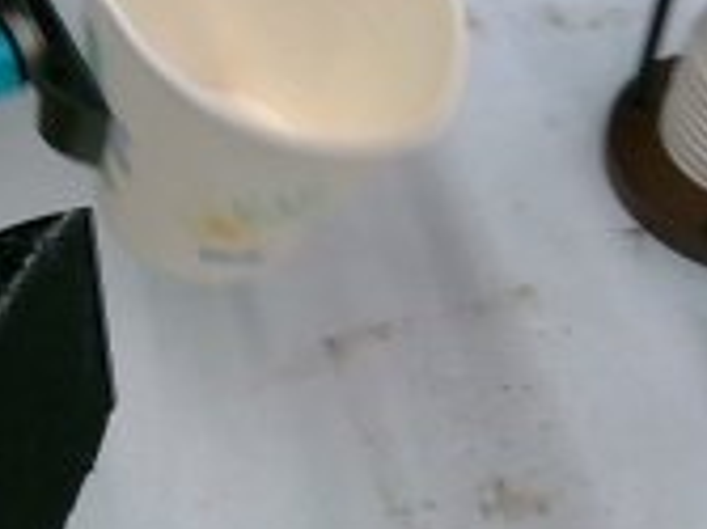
### What depth would a depth sensor at the camera report for the spot at (52, 378)?
9.3cm.

### Identify the one closer to the camera: the spot at (641, 243) or the spot at (510, 14).
The spot at (641, 243).

### Find the distance between the spot at (599, 442) and the camera.
28.2cm.

### How far away does the spot at (692, 239) sit from the point where this was shot?
31.9cm.

### For this image, determine the depth of the spot at (154, 353).
30.0cm.

### Can you tell how far the spot at (124, 412) is from the camera?
28.7cm.

